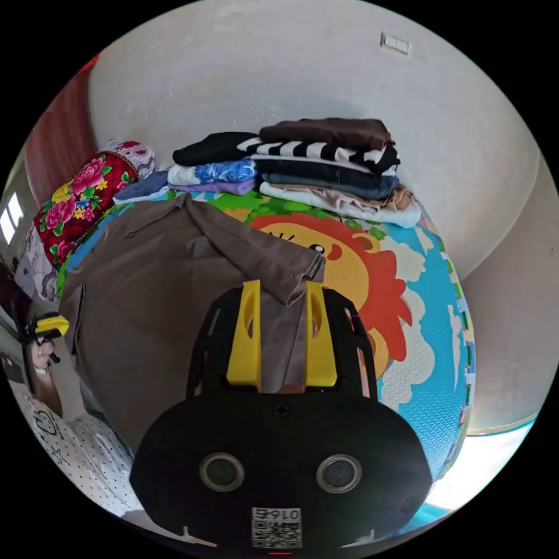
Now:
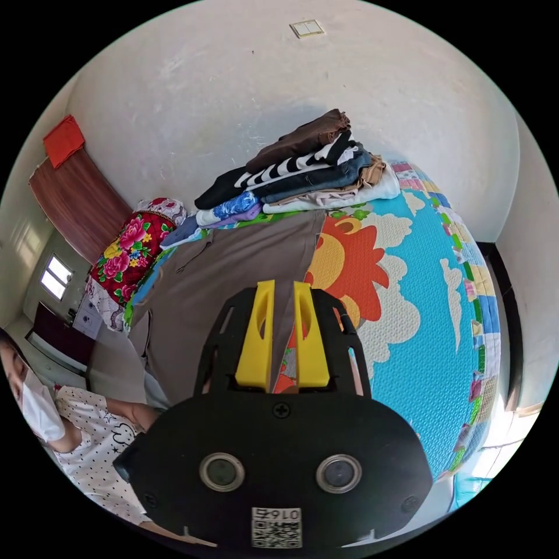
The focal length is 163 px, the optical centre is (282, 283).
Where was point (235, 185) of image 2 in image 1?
[238, 147]
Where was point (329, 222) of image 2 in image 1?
[343, 230]
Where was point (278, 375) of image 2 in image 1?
hidden
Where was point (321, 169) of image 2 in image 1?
[359, 171]
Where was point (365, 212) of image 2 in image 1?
[381, 232]
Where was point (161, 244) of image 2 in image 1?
[114, 196]
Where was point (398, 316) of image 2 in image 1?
[418, 356]
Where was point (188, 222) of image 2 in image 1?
[155, 176]
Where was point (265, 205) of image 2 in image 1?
[264, 184]
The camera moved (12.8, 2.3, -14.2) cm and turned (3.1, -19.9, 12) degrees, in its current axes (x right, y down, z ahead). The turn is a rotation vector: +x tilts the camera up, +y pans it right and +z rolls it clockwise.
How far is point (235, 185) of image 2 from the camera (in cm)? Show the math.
Match in image 1: (238, 147)
Lens distortion: too large to triangulate
Estimated depth ≈ 62.3 cm
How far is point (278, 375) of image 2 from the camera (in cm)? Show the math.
Match in image 1: hidden, so can't triangulate
Estimated depth ≈ 29.2 cm
